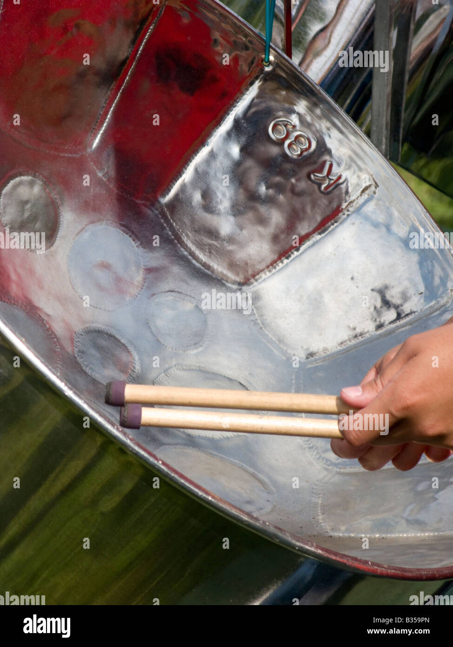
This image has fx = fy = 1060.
Which object has the greater depth, pixel (x=443, y=529) or the wooden mallet shaft located at (x=223, y=398)?
pixel (x=443, y=529)
How much distance separates the camera from pixel (x=218, y=555)?
approx. 25.9 inches
Does pixel (x=303, y=150) lie beyond 50 inches of the camera?
no
What's the distance to pixel (x=349, y=146) from the camera position?
approx. 37.0 inches
what's the real distance pixel (x=303, y=150) to the wooden mallet shaft located at (x=223, y=398)
approx. 15.0 inches
